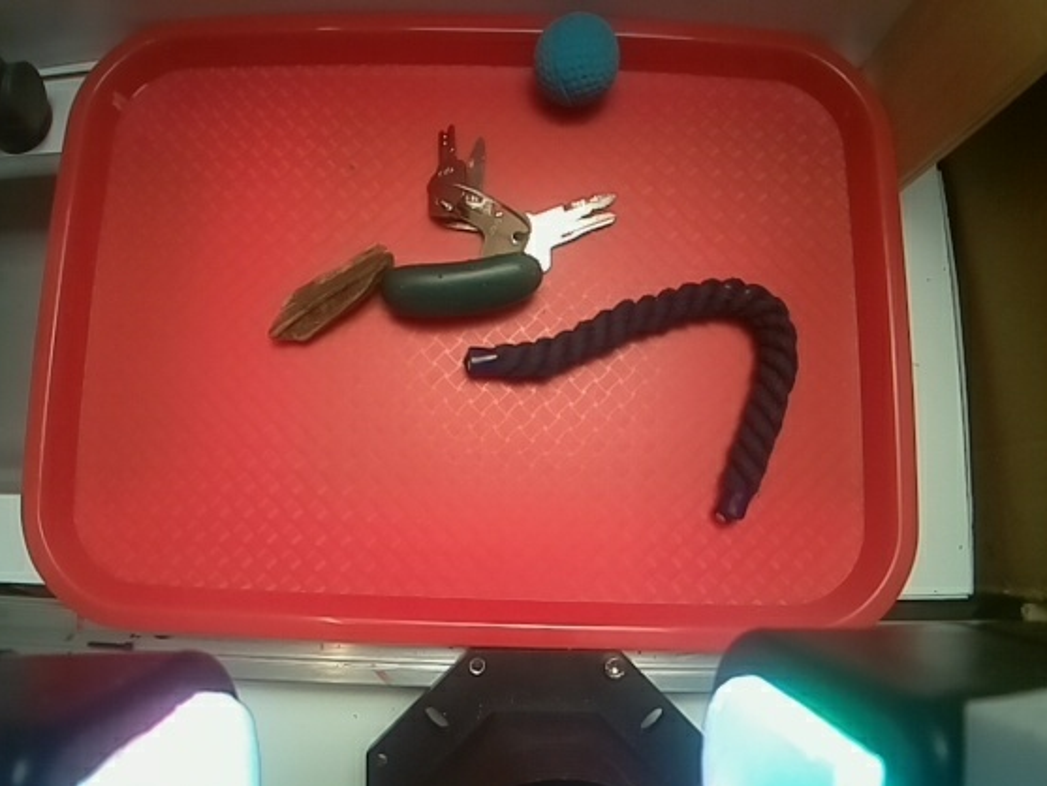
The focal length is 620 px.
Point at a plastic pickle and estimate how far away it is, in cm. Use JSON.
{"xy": [463, 290], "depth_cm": 28.2}
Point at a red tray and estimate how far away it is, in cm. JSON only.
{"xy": [455, 565], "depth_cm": 28.9}
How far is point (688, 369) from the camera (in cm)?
29.6
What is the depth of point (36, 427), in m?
0.283
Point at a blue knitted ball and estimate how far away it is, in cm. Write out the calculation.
Position in the image: (578, 61)
Opposite edges: (534, 62), (619, 62)
Size in the image = 619 - 534 = 85 px
Actual size ≈ 4.0 cm
Depth = focal length × actual size / size in the image = 620 × 4.0 / 85 = 29.2 cm
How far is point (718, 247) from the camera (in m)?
0.301
